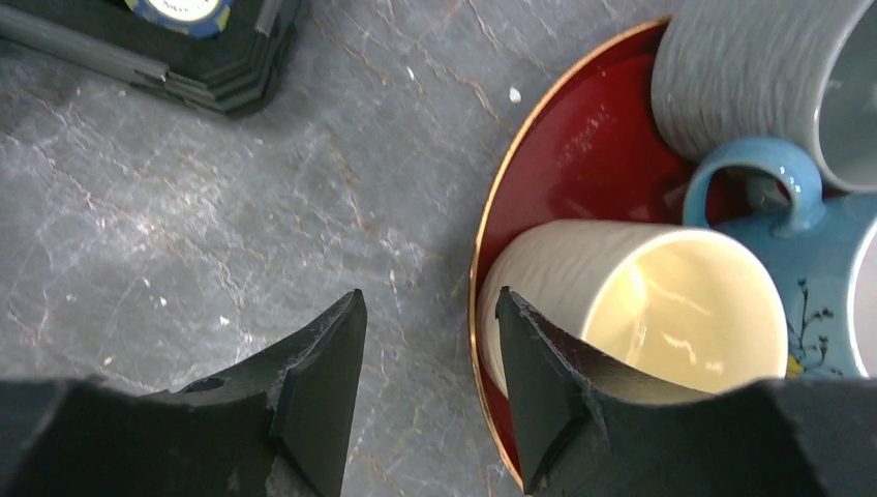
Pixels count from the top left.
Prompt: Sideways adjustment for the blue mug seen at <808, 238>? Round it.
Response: Right by 14 centimeters

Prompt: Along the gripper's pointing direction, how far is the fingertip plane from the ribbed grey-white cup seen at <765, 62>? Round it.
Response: Approximately 8 centimeters

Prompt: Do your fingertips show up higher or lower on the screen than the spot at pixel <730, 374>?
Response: Higher

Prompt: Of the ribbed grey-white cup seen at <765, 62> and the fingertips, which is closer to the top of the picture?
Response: The ribbed grey-white cup seen at <765, 62>

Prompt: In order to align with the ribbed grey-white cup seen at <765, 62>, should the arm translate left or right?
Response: Right

